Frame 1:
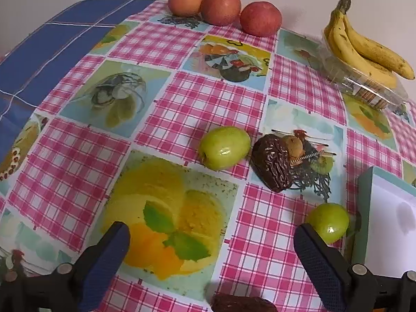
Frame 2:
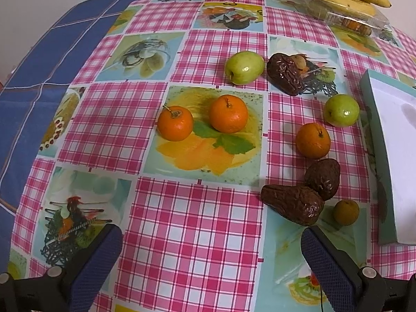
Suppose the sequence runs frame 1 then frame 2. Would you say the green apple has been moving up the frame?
yes
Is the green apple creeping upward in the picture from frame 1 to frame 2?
yes
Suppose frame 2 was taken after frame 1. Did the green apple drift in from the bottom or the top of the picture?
the bottom
